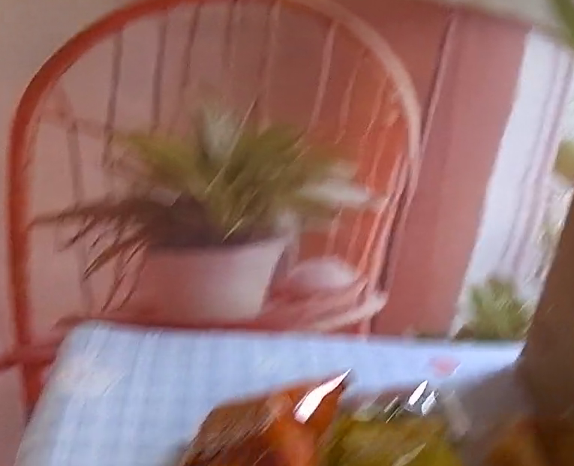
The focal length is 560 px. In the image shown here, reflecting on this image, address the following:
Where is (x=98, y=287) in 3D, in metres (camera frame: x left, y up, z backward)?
(0.184, -0.047, -0.527)

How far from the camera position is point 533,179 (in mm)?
648

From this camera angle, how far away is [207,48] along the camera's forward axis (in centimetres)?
46.0

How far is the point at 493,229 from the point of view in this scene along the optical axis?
26.14 inches

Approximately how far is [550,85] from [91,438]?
0.595 meters

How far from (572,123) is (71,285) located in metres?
0.599

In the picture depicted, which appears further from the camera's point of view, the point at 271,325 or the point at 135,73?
the point at 271,325

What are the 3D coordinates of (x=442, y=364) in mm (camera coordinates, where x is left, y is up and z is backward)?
(-143, -119, -494)

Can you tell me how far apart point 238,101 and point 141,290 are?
0.670ft

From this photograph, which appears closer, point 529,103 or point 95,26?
point 95,26

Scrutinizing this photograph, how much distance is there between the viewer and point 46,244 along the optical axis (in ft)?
1.602

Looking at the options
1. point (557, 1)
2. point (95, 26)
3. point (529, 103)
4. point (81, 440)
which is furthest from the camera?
point (529, 103)

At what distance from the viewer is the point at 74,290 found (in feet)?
1.708

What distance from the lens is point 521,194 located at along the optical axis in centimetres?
65.1

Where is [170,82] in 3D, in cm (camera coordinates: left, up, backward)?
(10.0, 13.1, -46.4)

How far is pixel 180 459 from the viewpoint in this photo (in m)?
0.374

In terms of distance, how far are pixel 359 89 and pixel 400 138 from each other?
73mm

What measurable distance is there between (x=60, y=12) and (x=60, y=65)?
1.78 inches

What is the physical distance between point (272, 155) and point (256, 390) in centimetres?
21.7

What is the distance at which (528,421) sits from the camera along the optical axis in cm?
32.5

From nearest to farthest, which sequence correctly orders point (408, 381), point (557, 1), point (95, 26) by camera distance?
point (95, 26) < point (408, 381) < point (557, 1)

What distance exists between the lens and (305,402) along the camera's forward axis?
30.7cm

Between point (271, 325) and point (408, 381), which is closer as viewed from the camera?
point (408, 381)
